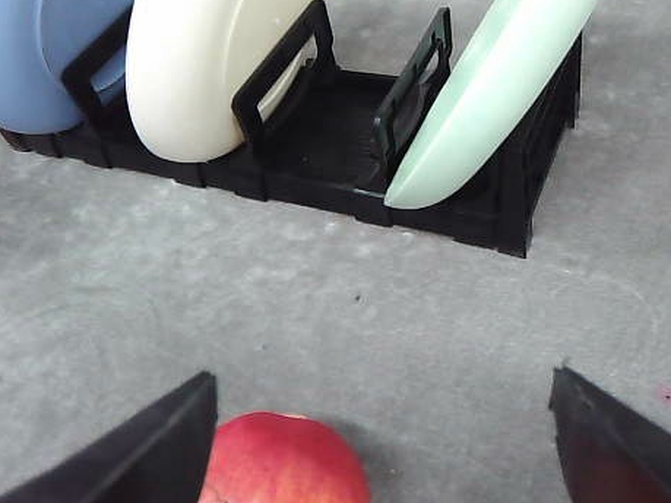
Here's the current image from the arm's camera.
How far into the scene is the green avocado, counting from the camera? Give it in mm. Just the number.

Not in frame

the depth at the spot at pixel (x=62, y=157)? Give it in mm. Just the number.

515

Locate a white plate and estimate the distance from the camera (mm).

(x=225, y=15), 344 mm

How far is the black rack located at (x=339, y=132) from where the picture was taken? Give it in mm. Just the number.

453

